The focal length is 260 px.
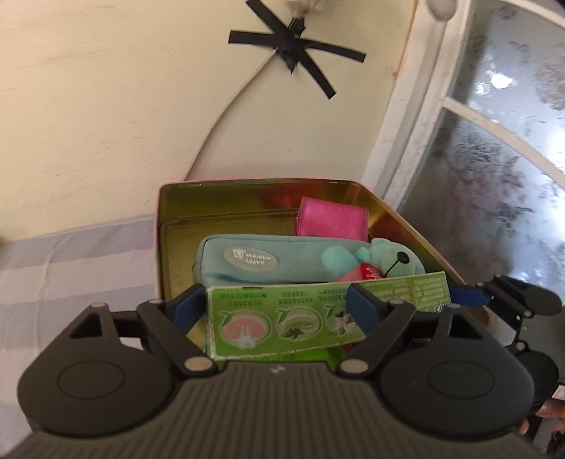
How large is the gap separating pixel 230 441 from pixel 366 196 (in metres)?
0.390

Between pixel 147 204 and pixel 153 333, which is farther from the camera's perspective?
pixel 147 204

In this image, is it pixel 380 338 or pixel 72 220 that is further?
pixel 72 220

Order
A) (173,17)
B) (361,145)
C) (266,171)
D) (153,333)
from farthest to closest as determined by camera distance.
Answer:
(361,145) > (266,171) > (173,17) > (153,333)

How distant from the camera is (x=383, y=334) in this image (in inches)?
2.88

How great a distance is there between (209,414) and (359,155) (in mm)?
514

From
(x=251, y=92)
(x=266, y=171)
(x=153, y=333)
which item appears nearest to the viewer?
(x=153, y=333)

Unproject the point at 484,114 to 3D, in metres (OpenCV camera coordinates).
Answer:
(0.359, -0.196, 0.320)

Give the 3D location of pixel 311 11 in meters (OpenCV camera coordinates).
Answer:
(0.046, -0.285, 0.259)

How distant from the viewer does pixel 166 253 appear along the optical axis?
0.281 metres

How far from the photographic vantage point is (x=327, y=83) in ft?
1.164

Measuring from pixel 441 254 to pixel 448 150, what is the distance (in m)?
0.204

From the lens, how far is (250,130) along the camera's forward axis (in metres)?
0.351

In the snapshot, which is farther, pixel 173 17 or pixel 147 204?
pixel 147 204

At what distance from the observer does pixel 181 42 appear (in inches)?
9.09

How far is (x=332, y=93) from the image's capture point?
14.67 inches

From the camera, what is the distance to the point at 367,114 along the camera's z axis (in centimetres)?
43.2

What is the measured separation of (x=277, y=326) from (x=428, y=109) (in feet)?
1.576

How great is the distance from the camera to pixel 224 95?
301mm

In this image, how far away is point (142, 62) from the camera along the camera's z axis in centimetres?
22.4

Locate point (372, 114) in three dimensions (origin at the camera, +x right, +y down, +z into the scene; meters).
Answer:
(0.179, -0.211, 0.438)

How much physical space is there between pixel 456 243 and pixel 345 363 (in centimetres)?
48.4

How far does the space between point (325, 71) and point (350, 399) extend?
15.90 inches
